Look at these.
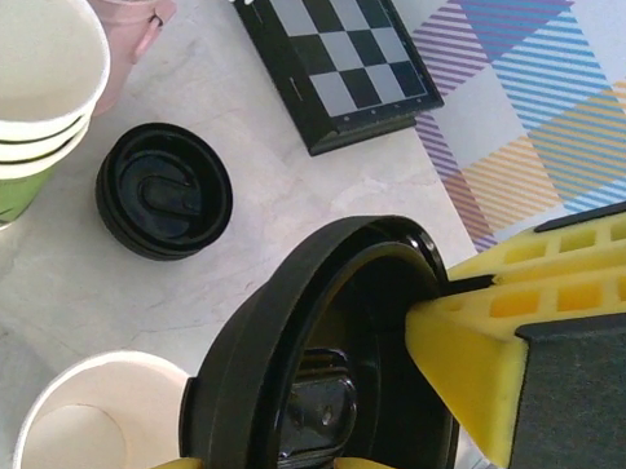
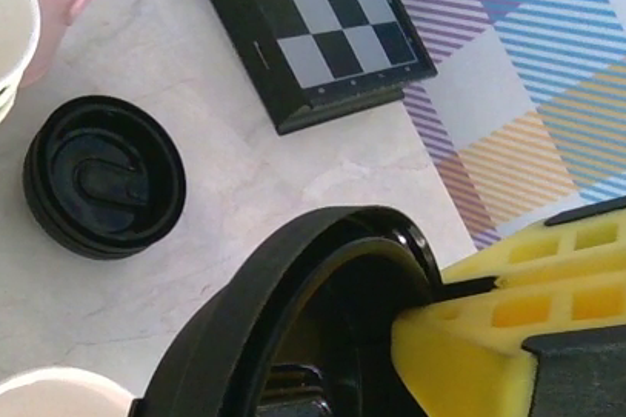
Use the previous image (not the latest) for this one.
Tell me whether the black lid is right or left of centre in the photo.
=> Left.
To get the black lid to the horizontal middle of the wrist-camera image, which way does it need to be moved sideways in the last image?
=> Right.
